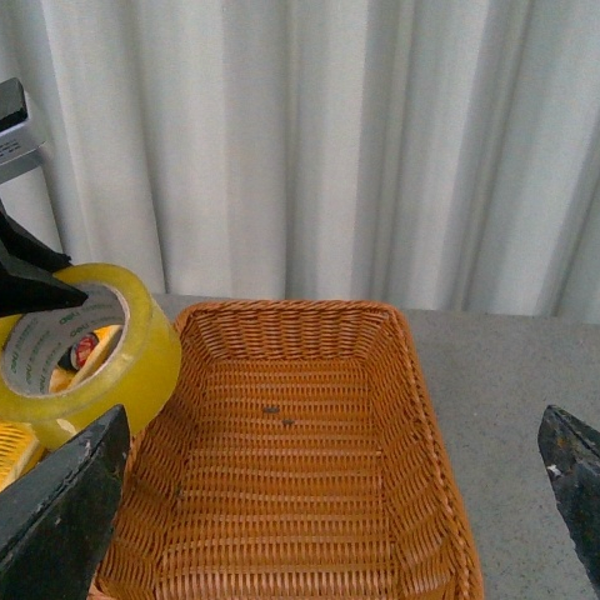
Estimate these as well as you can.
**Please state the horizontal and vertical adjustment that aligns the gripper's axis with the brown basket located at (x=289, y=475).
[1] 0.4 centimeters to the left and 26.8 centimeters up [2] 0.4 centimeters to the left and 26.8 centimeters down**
[2] 0.4 centimeters to the left and 26.8 centimeters down

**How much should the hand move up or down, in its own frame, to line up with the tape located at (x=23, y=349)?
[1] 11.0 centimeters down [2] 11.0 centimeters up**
[1] 11.0 centimeters down

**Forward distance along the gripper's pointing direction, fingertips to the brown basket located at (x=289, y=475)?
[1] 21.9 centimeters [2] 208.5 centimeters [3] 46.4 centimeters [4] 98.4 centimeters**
[1] 21.9 centimeters

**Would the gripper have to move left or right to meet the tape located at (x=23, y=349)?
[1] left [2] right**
[1] left

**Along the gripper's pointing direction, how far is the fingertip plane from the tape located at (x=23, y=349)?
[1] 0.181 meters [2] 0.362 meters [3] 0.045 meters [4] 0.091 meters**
[1] 0.181 meters

